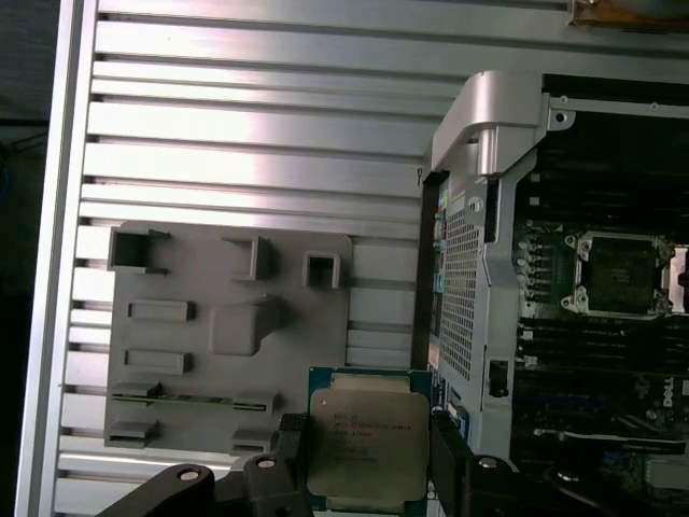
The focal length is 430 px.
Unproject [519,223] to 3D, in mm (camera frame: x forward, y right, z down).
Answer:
(377, 157, -35)

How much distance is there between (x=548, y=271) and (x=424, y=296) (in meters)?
0.111

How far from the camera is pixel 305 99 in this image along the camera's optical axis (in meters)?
0.407

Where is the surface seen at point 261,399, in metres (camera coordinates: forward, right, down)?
(0.382, -0.073, 0.122)

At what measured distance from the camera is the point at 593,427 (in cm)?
31.6

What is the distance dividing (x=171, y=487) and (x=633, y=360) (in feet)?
1.337

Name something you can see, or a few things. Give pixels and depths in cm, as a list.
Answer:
- cpu (370,441): 15.1 cm

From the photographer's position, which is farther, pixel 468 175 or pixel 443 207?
pixel 443 207

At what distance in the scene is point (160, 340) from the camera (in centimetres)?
39.3

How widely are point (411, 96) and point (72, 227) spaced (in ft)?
1.139

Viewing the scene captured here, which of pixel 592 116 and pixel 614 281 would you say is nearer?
pixel 592 116

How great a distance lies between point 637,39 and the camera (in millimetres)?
407

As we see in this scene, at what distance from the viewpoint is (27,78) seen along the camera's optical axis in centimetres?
128.1

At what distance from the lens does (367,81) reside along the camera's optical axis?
0.406 m

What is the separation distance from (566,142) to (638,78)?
0.172 meters

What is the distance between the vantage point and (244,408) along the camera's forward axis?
368 mm

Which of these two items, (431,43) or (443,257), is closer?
(443,257)

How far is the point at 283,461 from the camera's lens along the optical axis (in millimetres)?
111
